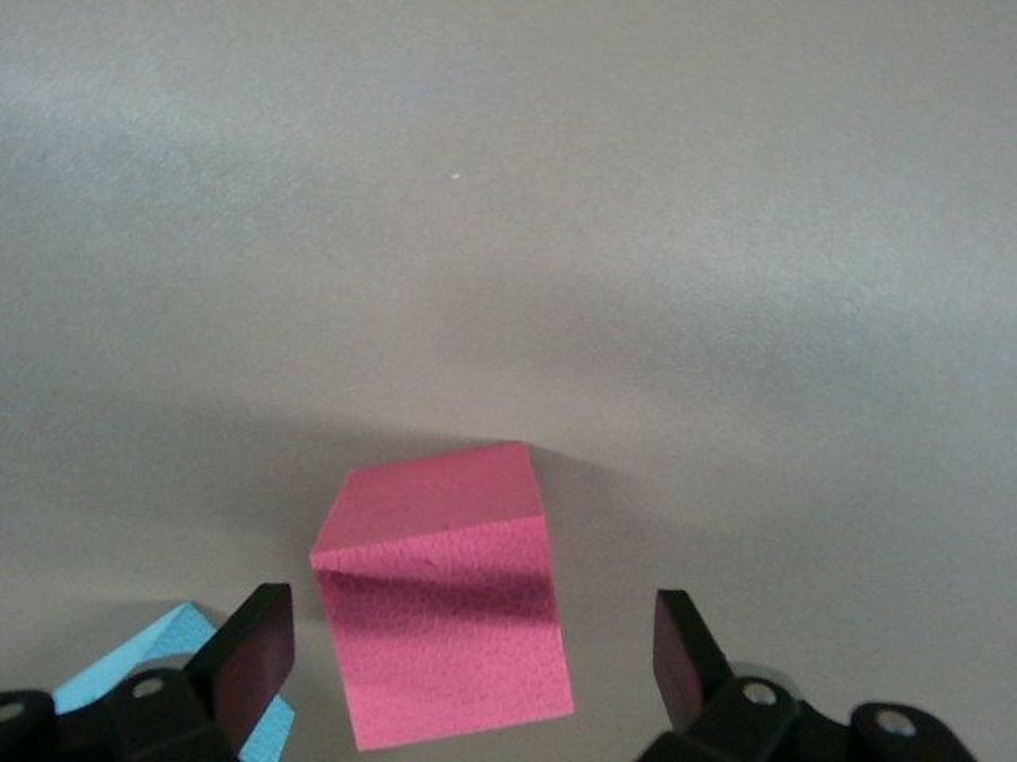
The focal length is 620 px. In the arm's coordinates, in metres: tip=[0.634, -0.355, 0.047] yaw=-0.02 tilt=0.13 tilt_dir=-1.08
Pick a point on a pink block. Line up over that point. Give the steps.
Pink block: at (445, 619)
Spot straight below the gripper: (474, 620)
Error right in the picture ≈ -0.007 m
Error up in the picture ≈ 0.004 m
Picture right, in the arm's axes = (cos(yaw), sin(yaw)) = (cos(-0.02), sin(-0.02)) = (1.000, -0.020)
Picture up, in the arm's axes = (-sin(yaw), cos(yaw)) = (0.020, 1.000)
Move = error right × picture right + error up × picture up = -0.007 × (1.000, -0.020) + 0.004 × (0.020, 1.000) = (-0.007, 0.004) m
New position = tip + move = (0.634, -0.355) + (-0.007, 0.004) = (0.627, -0.351) m
Length of the move = √((-0.007)² + 0.004²) = 0.008 m
Lined up to begin with (within 0.02 m)? 0.008 < 0.02, so yes
